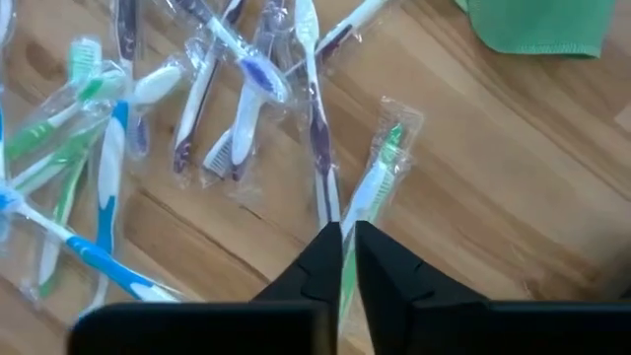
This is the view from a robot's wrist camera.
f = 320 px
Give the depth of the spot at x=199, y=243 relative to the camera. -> It's 0.22 meters away.
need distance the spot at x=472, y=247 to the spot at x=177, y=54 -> It's about 0.23 meters.
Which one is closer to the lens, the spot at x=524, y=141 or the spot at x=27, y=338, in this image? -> That would be the spot at x=524, y=141.
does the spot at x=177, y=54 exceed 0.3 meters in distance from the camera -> no
